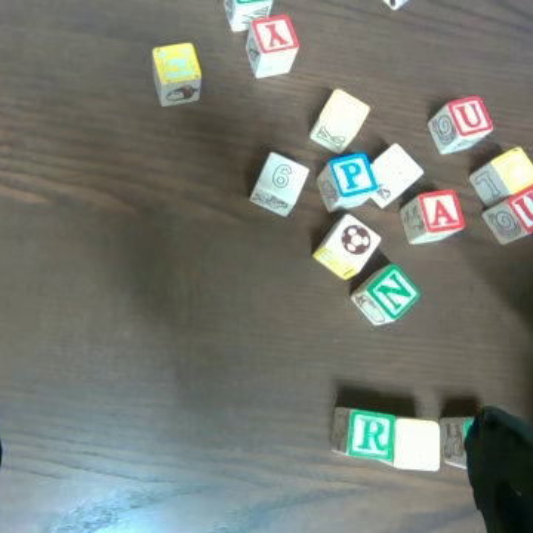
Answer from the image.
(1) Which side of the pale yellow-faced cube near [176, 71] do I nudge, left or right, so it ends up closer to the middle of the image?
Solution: left
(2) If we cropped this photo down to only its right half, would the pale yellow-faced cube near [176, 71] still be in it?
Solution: no
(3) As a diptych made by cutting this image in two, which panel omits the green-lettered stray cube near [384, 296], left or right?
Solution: left
